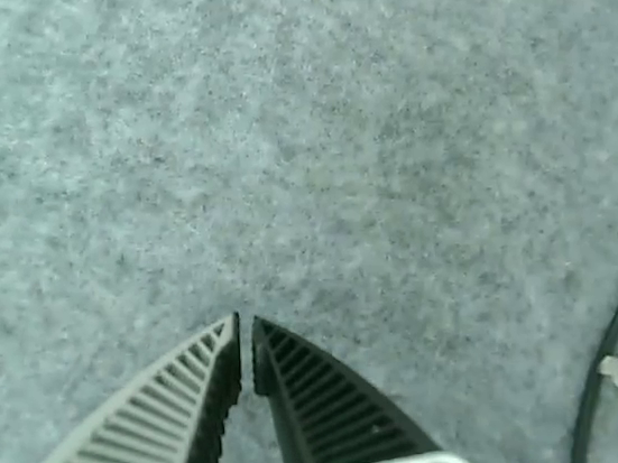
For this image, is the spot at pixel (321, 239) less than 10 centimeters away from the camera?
nope
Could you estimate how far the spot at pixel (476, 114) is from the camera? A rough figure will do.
18 centimeters
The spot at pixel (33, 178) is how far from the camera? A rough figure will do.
14 centimeters
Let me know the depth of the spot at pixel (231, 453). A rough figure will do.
14 centimeters
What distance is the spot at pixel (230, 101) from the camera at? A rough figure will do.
16 centimeters
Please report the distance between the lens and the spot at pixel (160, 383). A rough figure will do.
10 centimeters
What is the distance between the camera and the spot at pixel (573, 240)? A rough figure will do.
18 centimeters
